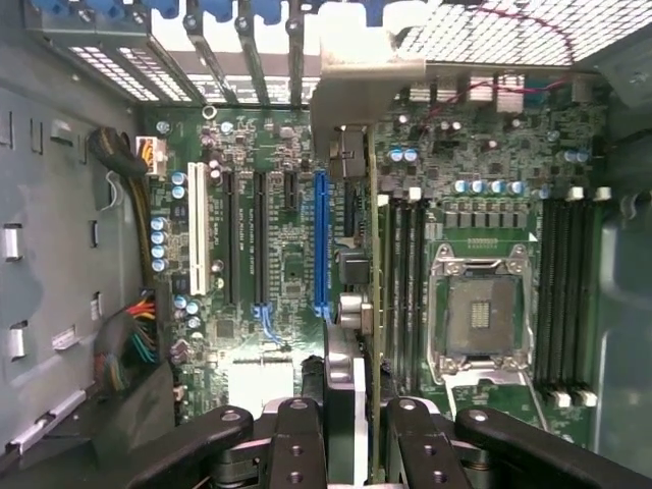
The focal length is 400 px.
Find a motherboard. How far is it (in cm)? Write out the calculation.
Position in the image: (490, 194)
Edge pixels: (156, 277), (593, 268)
Size in the image = sqrt((593 - 156)^2 + (277 - 268)^2) = 437 px
Real size: about 31.2 cm
Depth = focal length * real size / size in the image = 400 * 31.2 / 437 = 28.6 cm
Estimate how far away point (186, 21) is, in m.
0.158
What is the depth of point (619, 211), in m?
0.276
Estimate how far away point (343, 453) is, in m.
0.112
